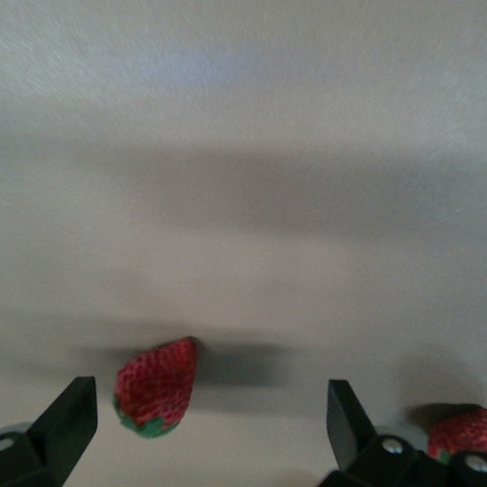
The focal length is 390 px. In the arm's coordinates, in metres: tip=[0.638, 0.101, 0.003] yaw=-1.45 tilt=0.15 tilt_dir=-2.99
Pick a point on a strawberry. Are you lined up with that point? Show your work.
Strawberry: pixel (154, 383)
Going straight down, the gripper lands at: (216, 380)
Offset right in the image ≈ -0.022 m
Offset up in the image ≈ 0.014 m
Image right, in the arm's axes = (cos(yaw), sin(yaw)) = (cos(-1.45), sin(-1.45)) = (0.121, -0.993)
Image up, in the arm's axes = (-sin(yaw), cos(yaw)) = (0.993, 0.121)
Move = offset right * image right + offset up * image up = -0.022 * (0.121, -0.993) + 0.014 * (0.993, 0.121) = (0.011, 0.024) m
Goal = tip + move = (0.638, 0.101) + (0.011, 0.024) = (0.649, 0.125) m
Length of the move = sqrt(0.011^2 + 0.024^2) = 0.026 m
Lined up (within 0.02 m)? 0.026 >= 0.02, so no
